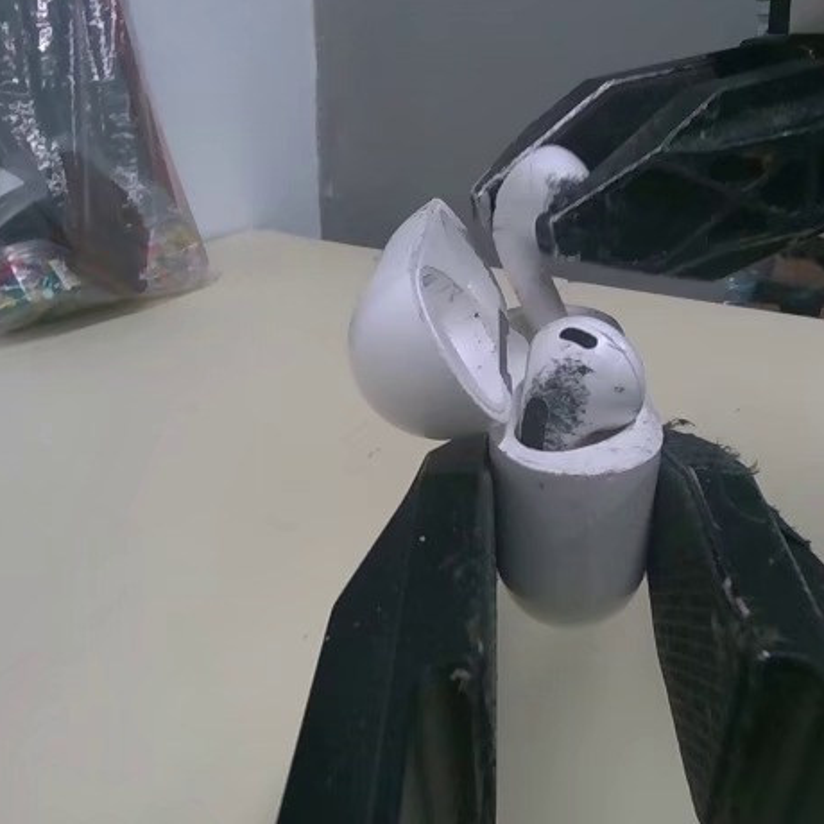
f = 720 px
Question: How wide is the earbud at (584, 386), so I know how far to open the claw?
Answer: 13 millimetres

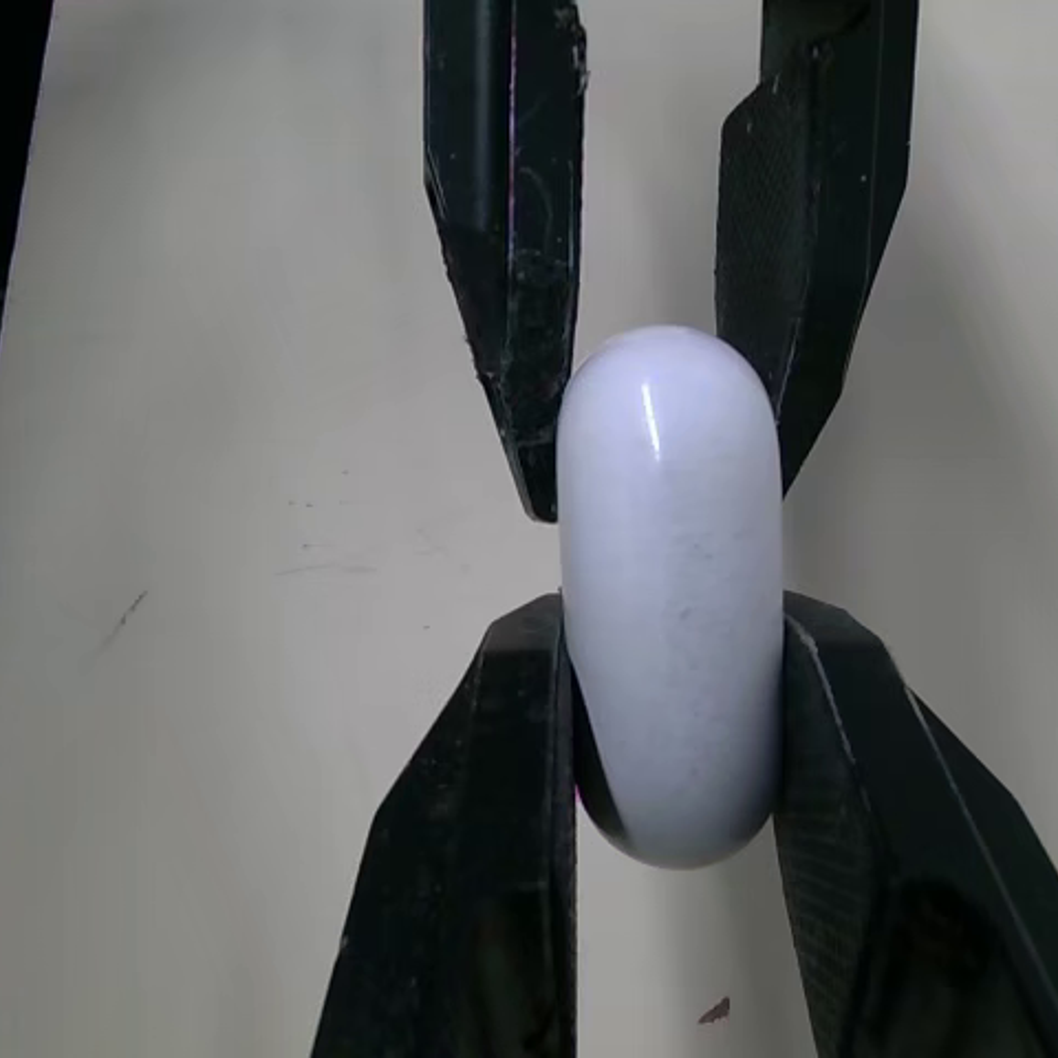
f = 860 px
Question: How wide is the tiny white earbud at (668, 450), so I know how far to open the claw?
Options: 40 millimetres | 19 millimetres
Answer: 19 millimetres

